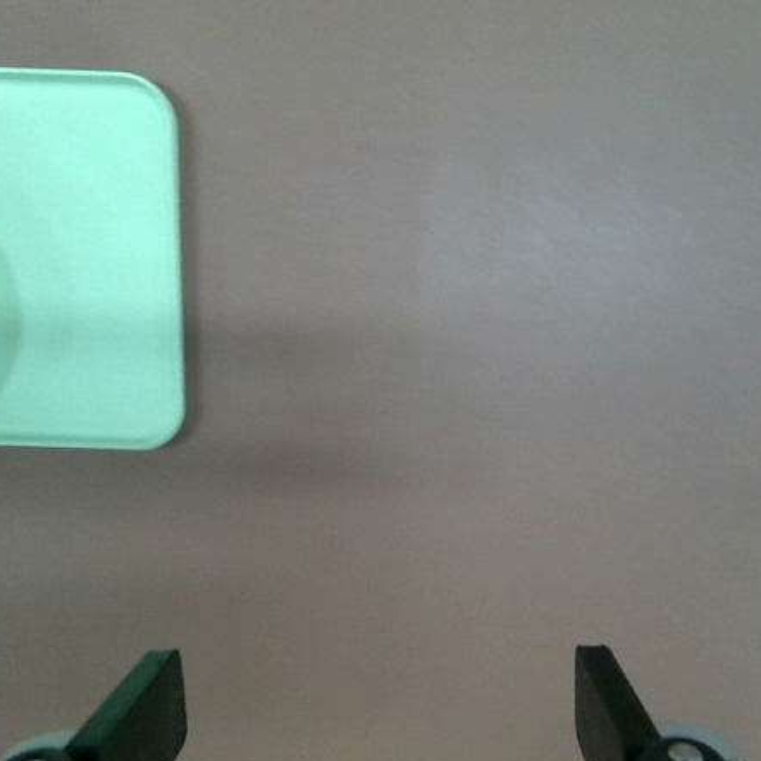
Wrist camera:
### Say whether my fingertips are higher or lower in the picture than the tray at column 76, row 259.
lower

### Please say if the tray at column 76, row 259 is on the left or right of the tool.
left

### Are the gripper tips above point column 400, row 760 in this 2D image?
yes

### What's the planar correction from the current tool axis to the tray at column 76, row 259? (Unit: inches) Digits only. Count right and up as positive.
(-9.4, 5.4)

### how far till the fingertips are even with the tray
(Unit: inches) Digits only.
13.4

